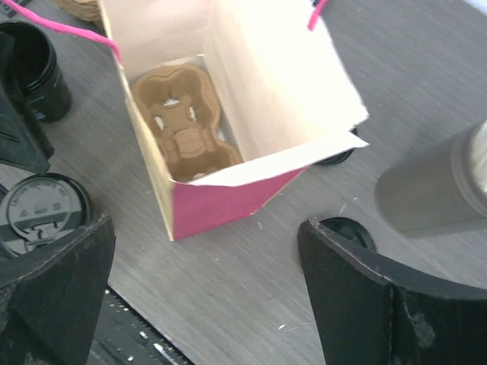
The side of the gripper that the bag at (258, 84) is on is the right.
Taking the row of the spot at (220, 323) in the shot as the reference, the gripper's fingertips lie above it.
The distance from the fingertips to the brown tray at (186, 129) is 28.9 centimeters.
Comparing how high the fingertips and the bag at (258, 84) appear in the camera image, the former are lower.
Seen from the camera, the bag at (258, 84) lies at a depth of 29.3 centimeters.
